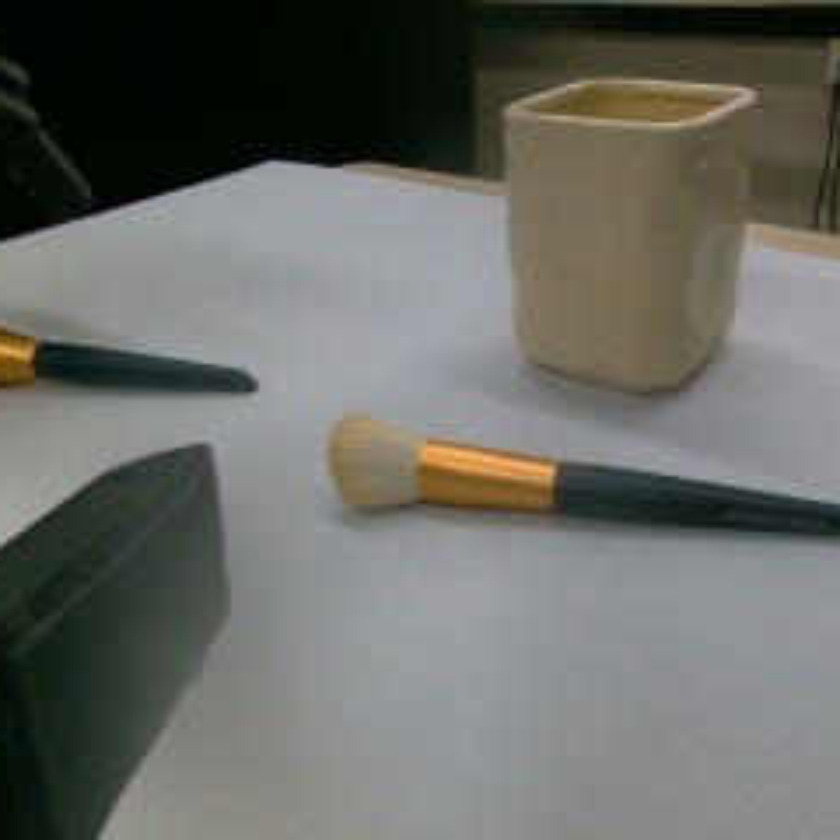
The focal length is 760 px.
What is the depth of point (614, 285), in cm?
28.8
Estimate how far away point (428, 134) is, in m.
1.422
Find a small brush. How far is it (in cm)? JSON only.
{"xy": [393, 470], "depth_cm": 25.0}
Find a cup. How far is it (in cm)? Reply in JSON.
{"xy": [624, 148], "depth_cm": 26.0}
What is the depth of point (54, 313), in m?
0.415
